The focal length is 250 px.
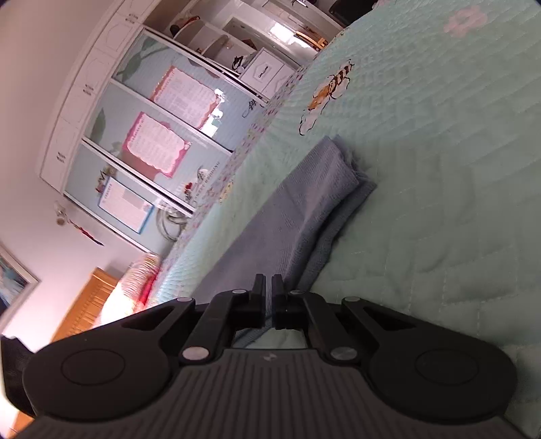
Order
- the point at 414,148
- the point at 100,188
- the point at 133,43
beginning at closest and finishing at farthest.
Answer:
the point at 414,148, the point at 133,43, the point at 100,188

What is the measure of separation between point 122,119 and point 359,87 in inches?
98.78

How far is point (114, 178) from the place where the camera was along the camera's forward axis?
7.338 ft

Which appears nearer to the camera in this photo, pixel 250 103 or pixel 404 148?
pixel 404 148

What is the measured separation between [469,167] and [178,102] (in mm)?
2426

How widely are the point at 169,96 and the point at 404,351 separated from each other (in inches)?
98.03

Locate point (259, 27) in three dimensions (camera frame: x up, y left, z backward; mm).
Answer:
(3437, 234, -3494)

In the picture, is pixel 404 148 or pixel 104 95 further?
pixel 104 95

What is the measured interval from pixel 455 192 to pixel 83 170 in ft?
9.93

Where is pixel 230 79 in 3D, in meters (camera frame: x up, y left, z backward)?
(1.292, 0.389, -2.003)

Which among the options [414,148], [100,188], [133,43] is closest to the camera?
[414,148]

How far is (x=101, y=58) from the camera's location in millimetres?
1661

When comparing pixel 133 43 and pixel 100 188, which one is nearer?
pixel 133 43

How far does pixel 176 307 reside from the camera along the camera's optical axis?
0.08 meters

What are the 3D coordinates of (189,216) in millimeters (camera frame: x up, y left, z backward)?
(57, 860, -2493)

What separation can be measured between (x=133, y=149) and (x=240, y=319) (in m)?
2.57

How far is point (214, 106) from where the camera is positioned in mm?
2095

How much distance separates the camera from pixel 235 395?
43mm

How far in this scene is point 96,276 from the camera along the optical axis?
1.70 m

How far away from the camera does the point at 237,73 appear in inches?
78.04

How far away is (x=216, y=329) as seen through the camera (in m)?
0.07

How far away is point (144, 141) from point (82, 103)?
2.954 ft

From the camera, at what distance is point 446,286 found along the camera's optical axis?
72 millimetres
